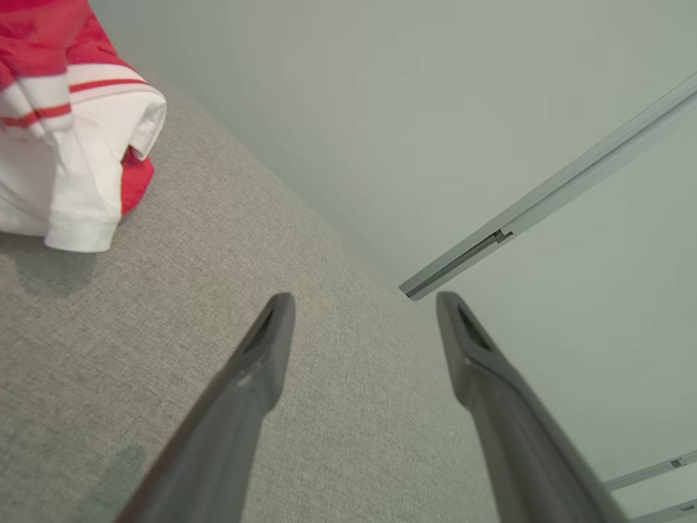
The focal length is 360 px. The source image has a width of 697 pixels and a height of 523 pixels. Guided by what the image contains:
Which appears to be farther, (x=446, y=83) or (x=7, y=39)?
(x=446, y=83)

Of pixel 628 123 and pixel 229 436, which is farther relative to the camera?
pixel 628 123

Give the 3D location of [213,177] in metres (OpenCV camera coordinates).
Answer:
(-0.112, -0.070, 0.307)

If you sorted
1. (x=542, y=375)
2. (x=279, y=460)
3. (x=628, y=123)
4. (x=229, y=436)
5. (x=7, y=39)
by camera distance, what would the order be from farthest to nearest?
(x=542, y=375), (x=628, y=123), (x=279, y=460), (x=7, y=39), (x=229, y=436)

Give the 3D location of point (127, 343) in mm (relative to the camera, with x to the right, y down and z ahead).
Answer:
(-104, 39, 171)

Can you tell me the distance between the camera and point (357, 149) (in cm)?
65.7

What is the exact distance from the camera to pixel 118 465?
140 mm

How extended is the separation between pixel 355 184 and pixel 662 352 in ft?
2.845

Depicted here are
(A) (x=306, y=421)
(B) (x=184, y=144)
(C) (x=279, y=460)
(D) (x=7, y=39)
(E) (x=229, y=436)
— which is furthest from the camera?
(B) (x=184, y=144)

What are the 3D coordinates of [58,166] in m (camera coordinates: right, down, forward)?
(-0.105, -0.034, 0.134)

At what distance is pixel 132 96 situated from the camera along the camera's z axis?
19.2 cm

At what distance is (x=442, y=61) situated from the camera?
22.62 inches

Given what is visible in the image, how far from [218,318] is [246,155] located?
22.8 centimetres

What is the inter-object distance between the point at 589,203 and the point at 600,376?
19.92 inches

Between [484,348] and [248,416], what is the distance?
54 mm

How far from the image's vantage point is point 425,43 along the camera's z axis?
0.565 m

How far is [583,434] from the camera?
3.224 ft

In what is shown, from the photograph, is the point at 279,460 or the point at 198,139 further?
the point at 198,139

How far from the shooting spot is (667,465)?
3.213ft

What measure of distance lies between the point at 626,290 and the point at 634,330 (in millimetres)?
129

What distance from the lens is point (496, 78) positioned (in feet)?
1.893

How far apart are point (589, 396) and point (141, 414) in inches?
43.64

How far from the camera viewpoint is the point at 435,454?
0.931ft
